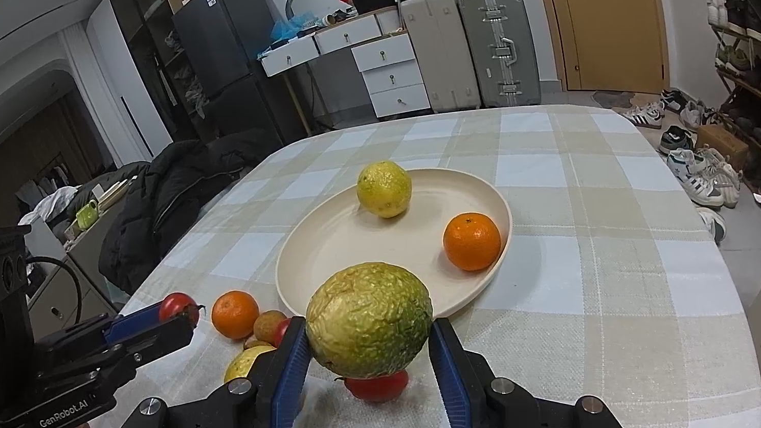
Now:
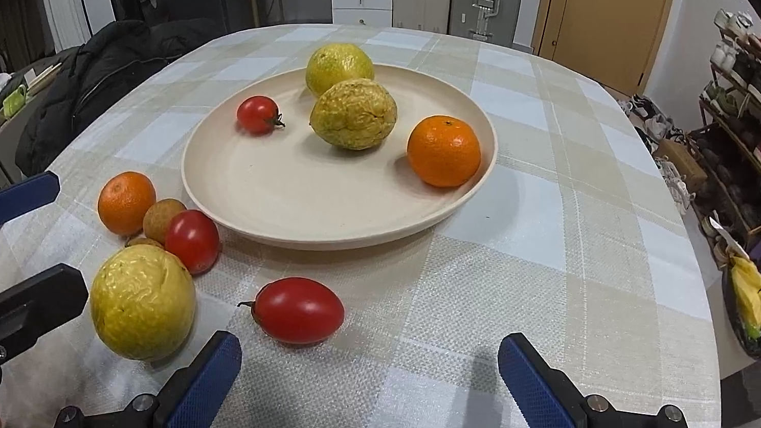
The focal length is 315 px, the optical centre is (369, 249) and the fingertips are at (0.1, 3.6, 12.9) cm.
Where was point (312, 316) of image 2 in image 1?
[385, 381]
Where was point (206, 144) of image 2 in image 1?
[292, 261]
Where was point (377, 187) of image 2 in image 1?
[426, 278]
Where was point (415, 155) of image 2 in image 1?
[448, 250]
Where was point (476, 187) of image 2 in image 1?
[498, 264]
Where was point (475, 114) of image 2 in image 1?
[494, 199]
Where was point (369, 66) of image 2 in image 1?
[403, 180]
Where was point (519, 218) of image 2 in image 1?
[542, 278]
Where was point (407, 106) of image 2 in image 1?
[442, 201]
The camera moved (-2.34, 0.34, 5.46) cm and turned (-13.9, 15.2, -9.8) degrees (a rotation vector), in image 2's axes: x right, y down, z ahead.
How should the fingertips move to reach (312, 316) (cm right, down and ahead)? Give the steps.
Same point in image 1: (385, 381)
Lens distortion: small
Corrected for the turn = (385, 381) rotated by (13.9, -15.2, 9.8) degrees = (286, 294)
Disparity in x = 286 - 312 = -26 px
Pixels from centre = 286 - 369 = -83 px
Depth = (focal length * move right - pixels from centre * move ahead) / disparity = (315 * (-2.34) - (-83) * 5.46) / (-26) = (-737.1 - (-453.18)) / (-26) = -283.92 / (-26) = 10.9 cm
Right of the camera = (x - centre x) * depth / focal length = (312 - 369) * 10.9 / 315 = -2.0 cm
Down from the camera = (y - centre y) * depth / focal length = (316 - 249) * 10.9 / 315 = 2.3 cm
Offset = (right, down, depth) - fingertips = (-2.0, 2.3, 10.9) - (0.1, 3.6, 12.9) = (-2.1, -1.3, -2.0) cm
Would closing now pinch that exact spot? maybe
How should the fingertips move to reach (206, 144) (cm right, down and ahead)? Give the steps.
Same point in image 1: (292, 261)
Lens distortion: too large to triangulate
Depth by eye: about 18.8 cm
Right of the camera: about -11.3 cm
Down from the camera: about -7.3 cm
Offset = (right, down, depth) - fingertips = (-11.3, -7.3, 18.8) - (0.1, 3.6, 12.9) = (-11.4, -10.9, 5.9) cm
Would closing now pinch that exact spot? no
